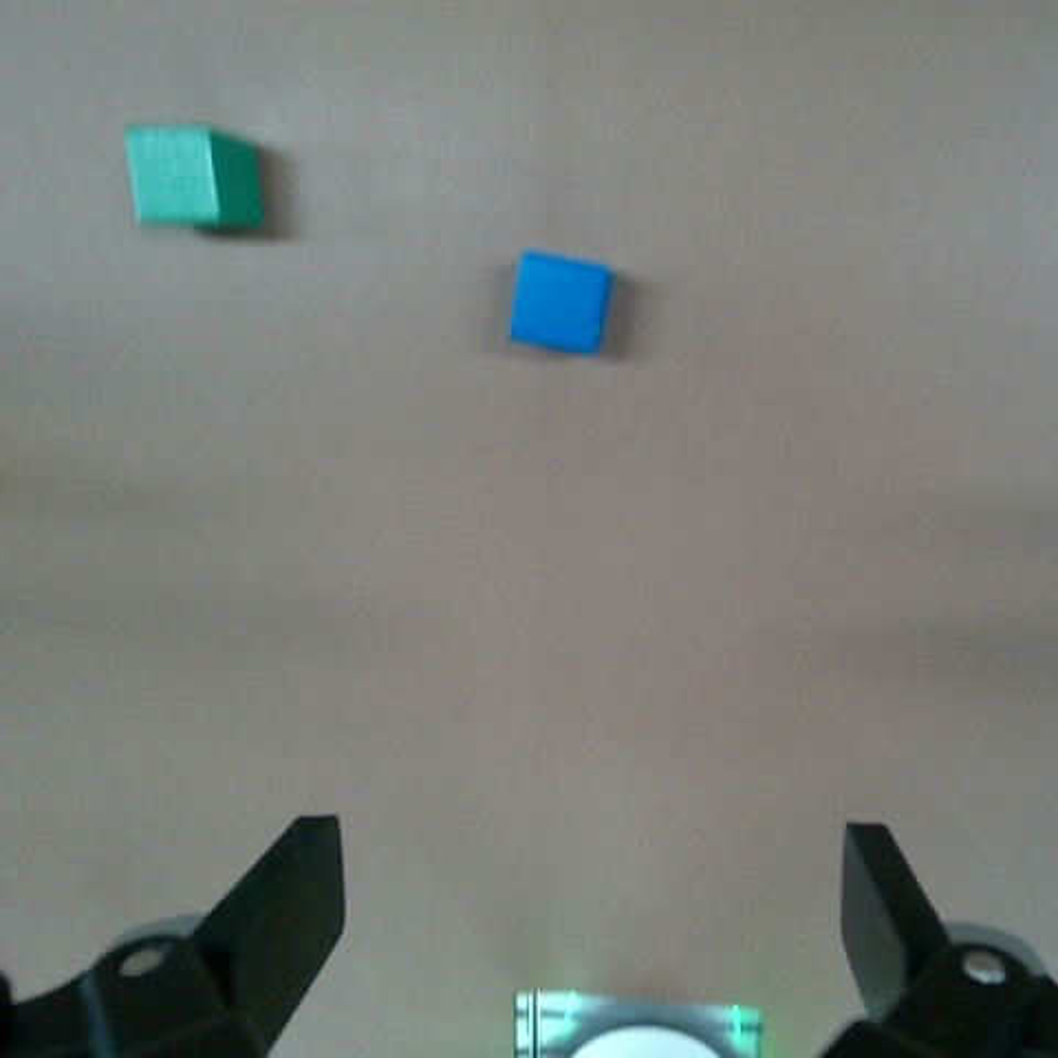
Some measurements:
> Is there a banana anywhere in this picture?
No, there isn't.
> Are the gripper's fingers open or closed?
They are open.
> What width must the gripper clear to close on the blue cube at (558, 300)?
5.2 cm
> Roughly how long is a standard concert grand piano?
A concert grand piano is about 2.7 metres, or 9 feet, long.
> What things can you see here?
A green block, a blue block, black gripper fingers and a shiny, green-lit object at the bottom edge.
